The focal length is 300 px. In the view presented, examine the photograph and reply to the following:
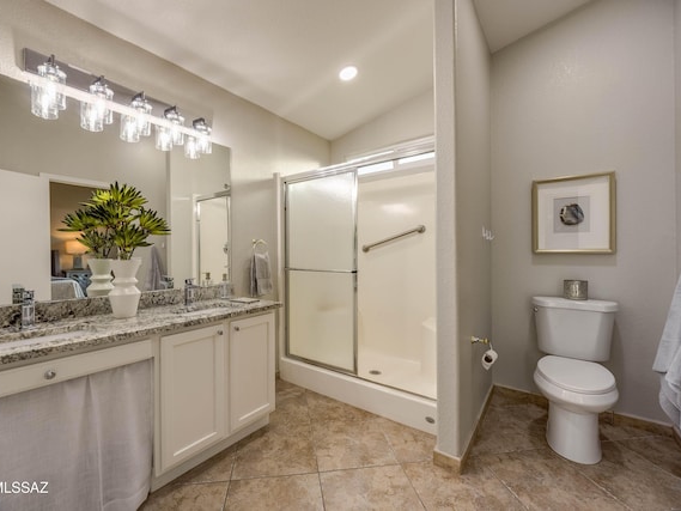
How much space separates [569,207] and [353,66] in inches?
73.6

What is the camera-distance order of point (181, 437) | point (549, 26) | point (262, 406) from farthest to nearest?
point (549, 26) → point (262, 406) → point (181, 437)

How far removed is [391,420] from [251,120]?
2.55 metres

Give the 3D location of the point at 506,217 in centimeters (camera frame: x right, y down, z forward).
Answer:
(130, -30, 239)

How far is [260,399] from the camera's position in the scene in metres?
1.83

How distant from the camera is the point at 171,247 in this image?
75.9 inches

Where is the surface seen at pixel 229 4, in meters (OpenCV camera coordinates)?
(-0.61, -1.38, 1.60)

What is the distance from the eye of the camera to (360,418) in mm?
2064

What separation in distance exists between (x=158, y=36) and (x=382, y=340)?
293 centimetres

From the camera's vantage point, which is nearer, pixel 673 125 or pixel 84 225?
pixel 84 225

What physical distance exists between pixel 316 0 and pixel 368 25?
0.39 m

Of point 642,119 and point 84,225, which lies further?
point 642,119

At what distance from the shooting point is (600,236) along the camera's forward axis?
2.09m

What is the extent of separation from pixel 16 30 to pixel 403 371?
3.16 meters

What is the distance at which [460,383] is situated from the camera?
1.55 meters

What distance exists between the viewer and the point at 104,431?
1.18 m

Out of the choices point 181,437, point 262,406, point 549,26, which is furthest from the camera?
point 549,26

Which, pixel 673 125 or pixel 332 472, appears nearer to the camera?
pixel 332 472

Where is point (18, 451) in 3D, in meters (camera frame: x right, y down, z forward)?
(-1.12, 0.68, 0.98)

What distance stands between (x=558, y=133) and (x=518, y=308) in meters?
1.30

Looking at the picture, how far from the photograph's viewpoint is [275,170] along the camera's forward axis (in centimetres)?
271

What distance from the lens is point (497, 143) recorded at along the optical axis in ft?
7.93

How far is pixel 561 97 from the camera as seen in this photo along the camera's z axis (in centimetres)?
219
